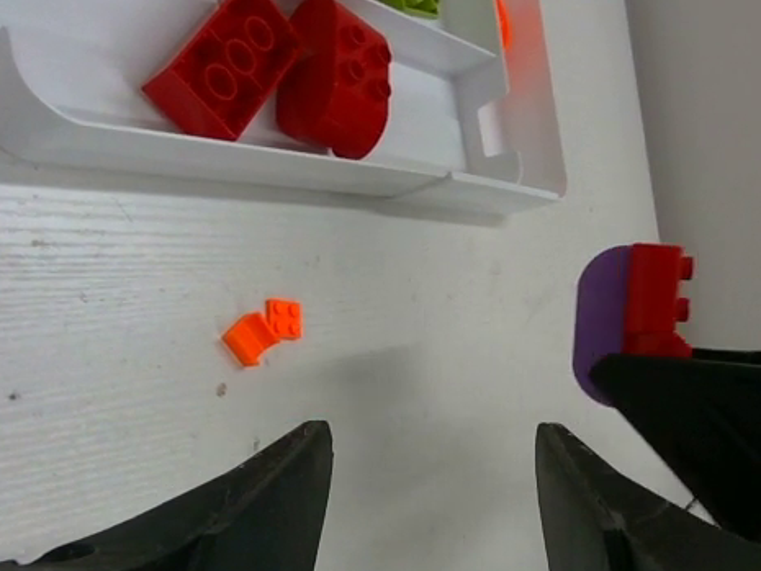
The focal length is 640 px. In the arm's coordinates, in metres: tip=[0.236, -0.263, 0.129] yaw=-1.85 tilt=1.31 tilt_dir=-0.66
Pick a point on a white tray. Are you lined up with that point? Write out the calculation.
White tray: pixel (61, 41)
Where the gripper would land if lowered vertically: (156, 462)
Offset right in the picture ~ -0.052 m
Offset up in the picture ~ 0.134 m
Picture right, in the arm's axes = (cos(yaw), sin(yaw)) = (cos(-1.85), sin(-1.85)) = (-0.276, -0.961)
Picture up, in the arm's axes = (-sin(yaw), cos(yaw)) = (0.961, -0.276)
Move = offset right * picture right + offset up * picture up = -0.052 * (-0.276, -0.961) + 0.134 * (0.961, -0.276) = (0.143, 0.013) m
New position = tip + move = (0.236, -0.263) + (0.143, 0.013) = (0.379, -0.250) m
Length of the move = sqrt(0.143**2 + 0.013**2) = 0.144 m
Lined up (within 0.02 m)? 0.144 >= 0.02, so no
